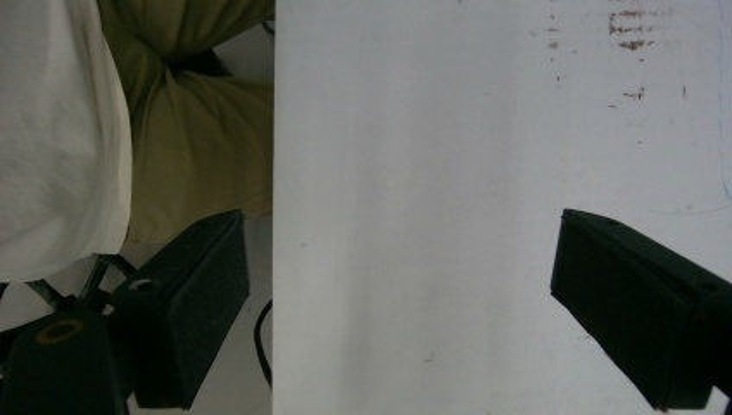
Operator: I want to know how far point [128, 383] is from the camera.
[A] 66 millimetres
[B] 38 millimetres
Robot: [A]
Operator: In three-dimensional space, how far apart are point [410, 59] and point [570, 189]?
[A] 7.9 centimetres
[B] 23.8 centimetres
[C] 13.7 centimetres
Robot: [C]
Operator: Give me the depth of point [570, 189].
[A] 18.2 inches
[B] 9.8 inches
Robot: [B]
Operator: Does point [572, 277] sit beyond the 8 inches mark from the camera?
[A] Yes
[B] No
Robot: [B]
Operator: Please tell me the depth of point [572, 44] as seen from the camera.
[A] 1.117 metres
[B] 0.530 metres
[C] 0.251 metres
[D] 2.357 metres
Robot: [C]
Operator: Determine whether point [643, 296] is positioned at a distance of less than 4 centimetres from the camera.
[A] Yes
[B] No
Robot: [B]
